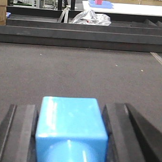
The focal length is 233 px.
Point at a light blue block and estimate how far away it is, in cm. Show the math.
Location: (69, 122)
Opposite edges: (35, 137), (107, 137)
Span in pixels = 107 - 35 = 72 px
Real span ≈ 2.7 cm
Depth = focal length * real span / span in pixels = 233 * 2.7 / 72 = 8.7 cm
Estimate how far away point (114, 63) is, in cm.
91.7
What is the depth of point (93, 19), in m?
1.73
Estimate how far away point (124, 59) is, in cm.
95.3
